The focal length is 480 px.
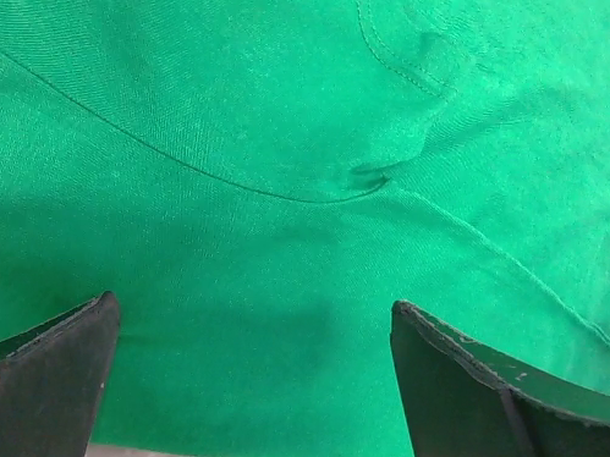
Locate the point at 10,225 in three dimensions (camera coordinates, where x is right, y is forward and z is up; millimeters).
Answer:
(-84, 130, 1)

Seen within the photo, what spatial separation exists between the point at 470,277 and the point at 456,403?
0.499ft

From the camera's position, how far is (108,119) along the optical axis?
5.71 inches

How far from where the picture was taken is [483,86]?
237mm

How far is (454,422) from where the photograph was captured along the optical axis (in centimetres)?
9.7

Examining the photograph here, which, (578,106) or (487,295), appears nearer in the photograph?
(487,295)

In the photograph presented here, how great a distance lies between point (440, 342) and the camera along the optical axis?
4.22 inches

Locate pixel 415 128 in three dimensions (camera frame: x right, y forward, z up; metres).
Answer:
(0.047, 0.211, 0.042)

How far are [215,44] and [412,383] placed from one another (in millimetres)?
125

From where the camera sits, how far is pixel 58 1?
136 millimetres

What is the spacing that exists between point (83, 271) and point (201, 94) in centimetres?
7.0

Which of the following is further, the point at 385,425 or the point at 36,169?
the point at 385,425

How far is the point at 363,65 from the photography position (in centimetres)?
19.7

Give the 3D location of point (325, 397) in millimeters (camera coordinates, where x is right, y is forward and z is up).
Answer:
(9, 199, -71)

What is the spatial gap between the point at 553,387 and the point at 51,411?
10.2 centimetres

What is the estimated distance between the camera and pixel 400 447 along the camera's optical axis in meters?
0.228

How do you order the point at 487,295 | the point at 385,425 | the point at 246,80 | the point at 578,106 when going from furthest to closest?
the point at 578,106 → the point at 487,295 → the point at 385,425 → the point at 246,80

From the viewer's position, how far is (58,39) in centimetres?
13.7

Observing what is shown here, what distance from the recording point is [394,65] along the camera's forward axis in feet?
0.673

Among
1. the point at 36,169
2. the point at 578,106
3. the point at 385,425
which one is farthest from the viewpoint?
the point at 578,106

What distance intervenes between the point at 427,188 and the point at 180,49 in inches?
4.81

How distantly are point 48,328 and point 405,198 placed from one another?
14.8 centimetres
